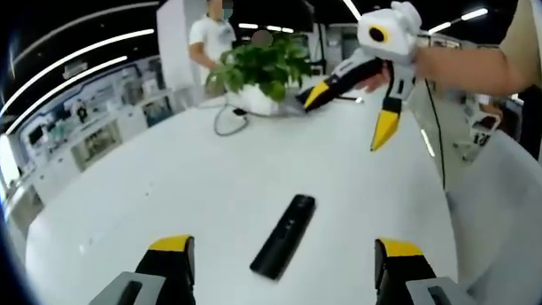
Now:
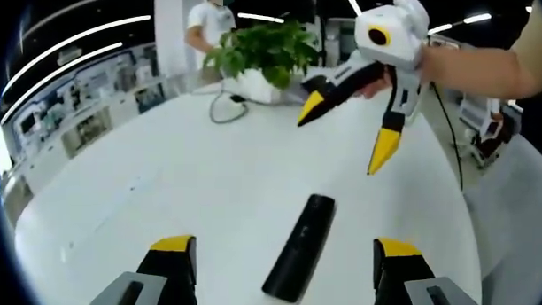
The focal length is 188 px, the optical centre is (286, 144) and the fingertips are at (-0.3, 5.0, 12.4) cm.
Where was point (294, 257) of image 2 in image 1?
[279, 245]
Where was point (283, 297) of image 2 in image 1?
[268, 274]
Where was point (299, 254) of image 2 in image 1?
[284, 242]
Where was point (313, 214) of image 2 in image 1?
[299, 211]
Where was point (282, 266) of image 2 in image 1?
[268, 251]
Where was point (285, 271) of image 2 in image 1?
[271, 255]
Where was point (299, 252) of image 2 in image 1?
[285, 240]
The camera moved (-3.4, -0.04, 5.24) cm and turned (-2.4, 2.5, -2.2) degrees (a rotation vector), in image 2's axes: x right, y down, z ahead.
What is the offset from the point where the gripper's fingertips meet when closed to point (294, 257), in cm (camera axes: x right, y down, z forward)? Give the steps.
Same point in image 1: (279, 245)
Lens distortion: too large to triangulate
Estimated depth ≈ 18.3 cm
Right of the camera ≈ 0.8 cm
Down from the camera ≈ 12.7 cm
Offset = (right, down, depth) − fingertips = (0.8, 12.7, 18.3) − (-0.3, 5.0, 12.4) = (1.1, 7.7, 5.9) cm
Between the fingers? no
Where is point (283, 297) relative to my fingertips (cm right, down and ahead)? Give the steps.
Same point in image 1: (268, 274)
Lens distortion: too large to triangulate
Estimated depth ≈ 14.3 cm
Right of the camera ≈ -0.3 cm
Down from the camera ≈ 15.4 cm
Offset = (right, down, depth) − fingertips = (-0.3, 15.4, 14.3) − (-0.3, 5.0, 12.4) = (0.0, 10.4, 1.9) cm
Between the fingers? no
